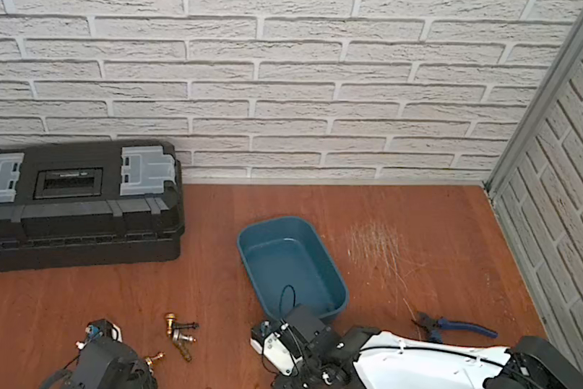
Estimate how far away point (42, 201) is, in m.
0.956
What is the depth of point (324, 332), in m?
0.732
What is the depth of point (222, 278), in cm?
106.5
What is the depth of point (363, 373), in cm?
63.4
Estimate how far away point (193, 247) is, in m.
1.112
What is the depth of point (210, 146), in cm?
119.6
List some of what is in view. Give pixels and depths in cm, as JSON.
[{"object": "black toolbox grey latches", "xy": [94, 201], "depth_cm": 95.5}]
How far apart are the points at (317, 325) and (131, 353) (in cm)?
25.9
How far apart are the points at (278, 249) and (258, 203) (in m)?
0.144
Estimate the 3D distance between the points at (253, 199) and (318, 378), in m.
0.586
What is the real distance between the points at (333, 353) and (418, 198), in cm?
67.7
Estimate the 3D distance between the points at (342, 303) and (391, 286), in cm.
16.0
